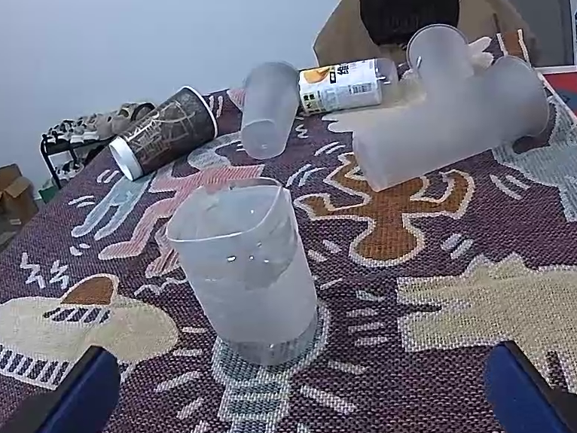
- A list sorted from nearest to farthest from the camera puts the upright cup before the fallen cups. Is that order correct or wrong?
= correct
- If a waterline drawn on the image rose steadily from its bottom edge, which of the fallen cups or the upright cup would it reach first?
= the upright cup
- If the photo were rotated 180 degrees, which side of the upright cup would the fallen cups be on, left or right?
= left
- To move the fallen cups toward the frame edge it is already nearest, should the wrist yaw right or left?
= left
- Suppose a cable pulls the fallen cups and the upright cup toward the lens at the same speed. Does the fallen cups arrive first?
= no
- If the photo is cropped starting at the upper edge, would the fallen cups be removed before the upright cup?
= yes
